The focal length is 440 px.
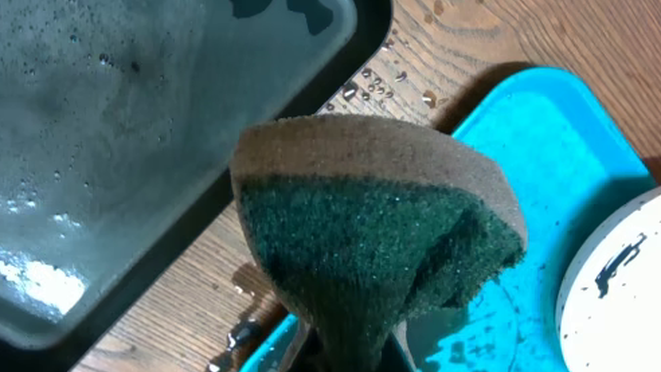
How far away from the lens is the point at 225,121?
9.05 inches

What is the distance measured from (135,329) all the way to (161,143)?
0.113m

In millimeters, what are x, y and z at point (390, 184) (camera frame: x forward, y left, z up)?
(68, -9, 0)

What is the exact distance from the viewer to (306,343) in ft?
0.264

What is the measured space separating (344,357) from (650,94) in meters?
0.323

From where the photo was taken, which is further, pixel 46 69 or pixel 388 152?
pixel 46 69

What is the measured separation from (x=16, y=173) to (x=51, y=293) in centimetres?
6.5

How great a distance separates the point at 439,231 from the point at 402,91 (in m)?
0.192

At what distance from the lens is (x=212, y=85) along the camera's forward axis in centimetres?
22.4

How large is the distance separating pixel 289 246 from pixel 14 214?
0.211m

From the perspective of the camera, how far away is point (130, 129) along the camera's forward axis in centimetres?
22.2

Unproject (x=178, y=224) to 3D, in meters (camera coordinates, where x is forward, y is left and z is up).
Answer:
(0.235, 0.081, -0.021)

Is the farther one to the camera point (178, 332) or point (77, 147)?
point (178, 332)

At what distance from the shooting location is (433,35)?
0.811 feet

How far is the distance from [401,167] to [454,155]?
0.013 m

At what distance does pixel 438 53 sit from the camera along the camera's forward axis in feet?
0.822

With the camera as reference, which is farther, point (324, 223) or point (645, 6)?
point (645, 6)

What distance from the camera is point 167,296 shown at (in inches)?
10.00

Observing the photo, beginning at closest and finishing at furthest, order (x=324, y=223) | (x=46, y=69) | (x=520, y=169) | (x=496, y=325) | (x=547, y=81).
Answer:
(x=324, y=223), (x=46, y=69), (x=547, y=81), (x=520, y=169), (x=496, y=325)

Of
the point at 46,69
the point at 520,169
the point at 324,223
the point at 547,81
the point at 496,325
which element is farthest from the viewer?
the point at 496,325

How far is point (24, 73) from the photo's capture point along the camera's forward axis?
206mm

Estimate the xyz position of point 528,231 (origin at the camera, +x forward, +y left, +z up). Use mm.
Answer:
(293, -136, -31)

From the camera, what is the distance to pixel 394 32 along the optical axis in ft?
0.794
